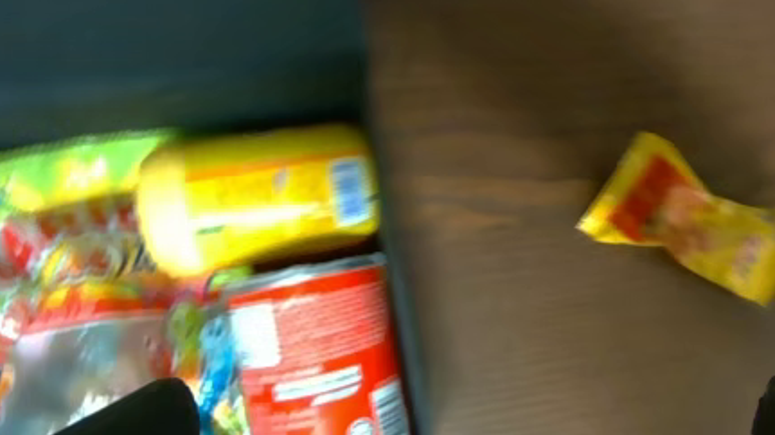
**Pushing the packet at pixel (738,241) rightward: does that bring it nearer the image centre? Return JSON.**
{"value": "no"}

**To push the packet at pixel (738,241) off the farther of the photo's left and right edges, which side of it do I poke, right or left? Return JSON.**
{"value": "right"}

